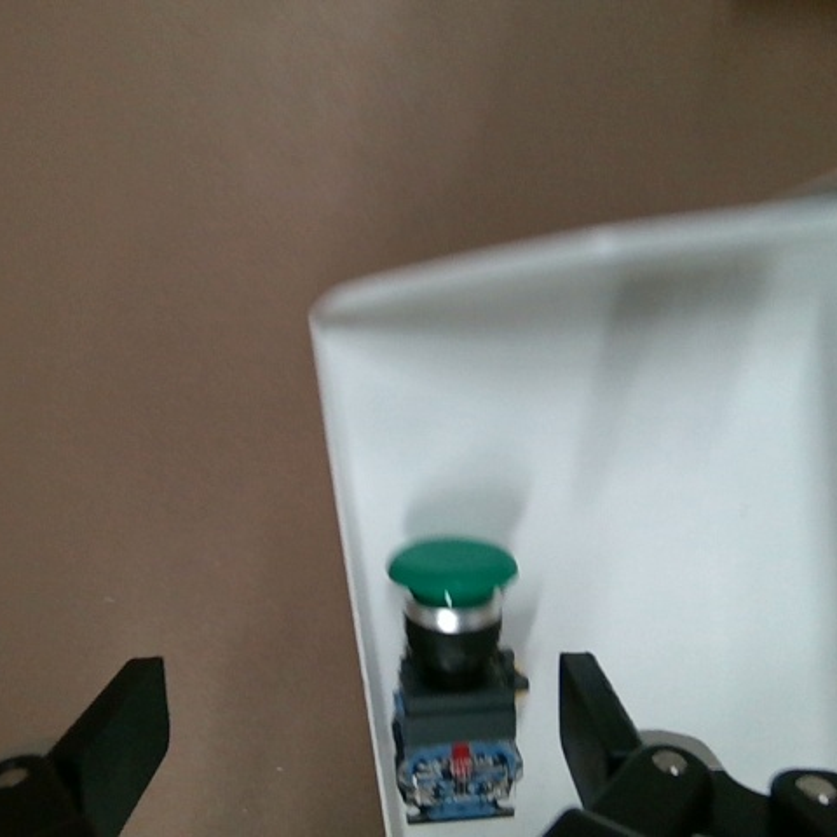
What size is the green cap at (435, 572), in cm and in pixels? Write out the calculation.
Actual size ≈ 4.7 cm
Edge pixels: (389, 572), (517, 572)
Size in the image = 517 − 389 = 128 px
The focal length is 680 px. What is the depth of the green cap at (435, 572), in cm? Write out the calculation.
Depth = focal length × actual size ÷ size in the image = 680 × 4.7 ÷ 128 = 25.0 cm
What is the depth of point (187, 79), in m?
0.278
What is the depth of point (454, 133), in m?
0.288
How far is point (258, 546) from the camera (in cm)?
29.7
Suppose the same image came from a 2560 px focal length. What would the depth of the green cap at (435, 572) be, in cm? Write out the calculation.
Depth = focal length × actual size ÷ size in the image = 2560 × 4.7 ÷ 128 = 94.0 cm
